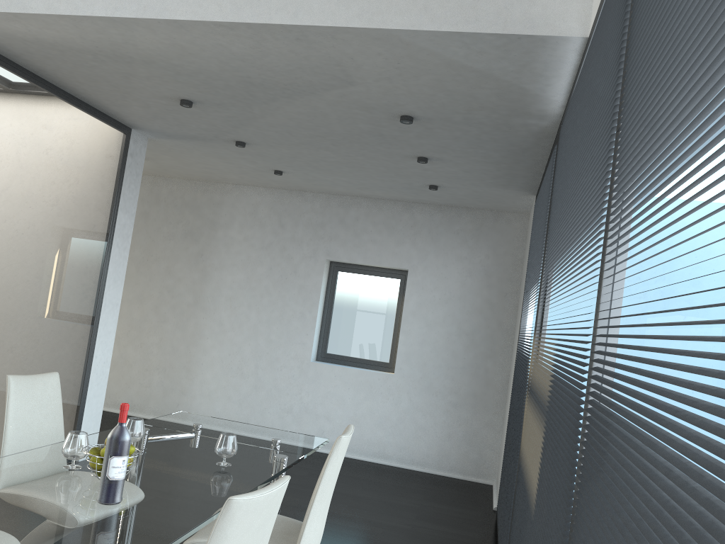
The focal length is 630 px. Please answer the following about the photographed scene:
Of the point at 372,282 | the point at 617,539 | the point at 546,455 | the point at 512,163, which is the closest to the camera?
the point at 617,539

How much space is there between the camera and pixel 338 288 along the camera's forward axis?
6876mm

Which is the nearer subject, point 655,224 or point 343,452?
point 655,224

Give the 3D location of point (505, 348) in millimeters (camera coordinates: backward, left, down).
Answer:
(-6256, -1421, 765)

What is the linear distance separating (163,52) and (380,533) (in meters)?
3.34

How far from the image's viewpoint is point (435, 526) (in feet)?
15.2

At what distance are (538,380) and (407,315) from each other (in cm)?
375

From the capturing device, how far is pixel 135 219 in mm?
7208

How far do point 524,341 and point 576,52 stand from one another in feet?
6.90

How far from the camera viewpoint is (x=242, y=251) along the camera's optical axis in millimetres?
6910

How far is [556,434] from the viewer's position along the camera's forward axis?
1.96 meters

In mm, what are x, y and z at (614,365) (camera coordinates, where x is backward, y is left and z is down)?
(-1174, -472, 175)

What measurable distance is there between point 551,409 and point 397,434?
4398 millimetres

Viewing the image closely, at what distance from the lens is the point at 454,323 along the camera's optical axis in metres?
6.38

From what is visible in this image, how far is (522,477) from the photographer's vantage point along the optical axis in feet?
9.55

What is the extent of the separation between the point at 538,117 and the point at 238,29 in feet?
5.58

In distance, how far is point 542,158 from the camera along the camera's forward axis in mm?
4302

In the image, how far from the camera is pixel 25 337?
4.24 meters

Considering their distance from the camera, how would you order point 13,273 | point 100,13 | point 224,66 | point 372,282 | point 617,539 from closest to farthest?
point 617,539 < point 100,13 < point 224,66 < point 13,273 < point 372,282

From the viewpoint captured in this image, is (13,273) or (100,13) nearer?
(100,13)

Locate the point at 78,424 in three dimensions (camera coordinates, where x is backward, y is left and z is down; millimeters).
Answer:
(-4910, 2223, 1193)

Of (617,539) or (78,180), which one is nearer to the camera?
(617,539)

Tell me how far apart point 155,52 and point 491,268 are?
4010mm
